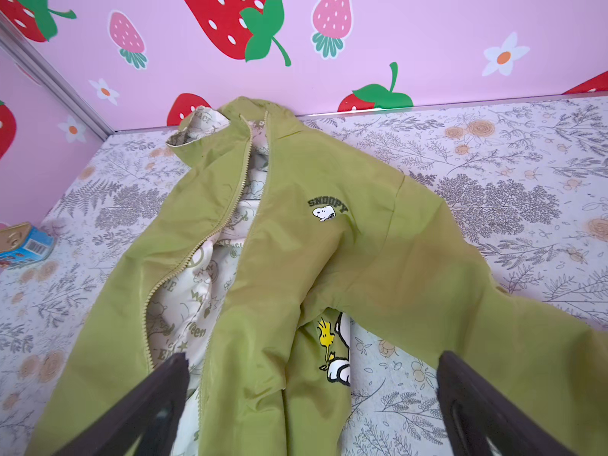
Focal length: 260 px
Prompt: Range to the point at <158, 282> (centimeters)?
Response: roughly 31.0 centimeters

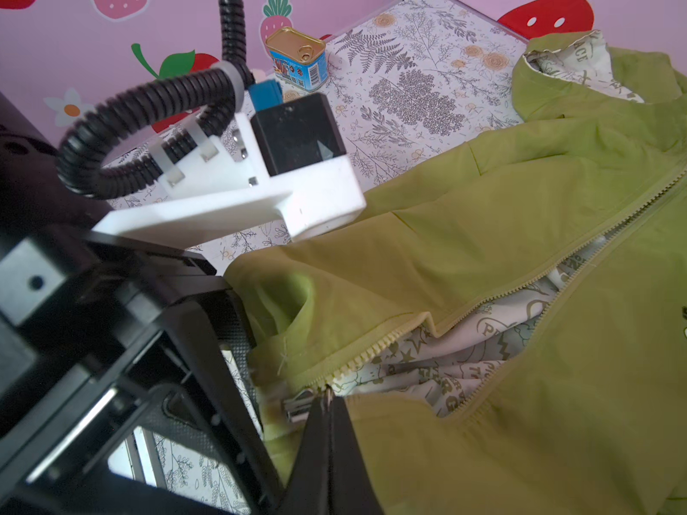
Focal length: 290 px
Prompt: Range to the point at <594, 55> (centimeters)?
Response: roughly 40.6 centimeters

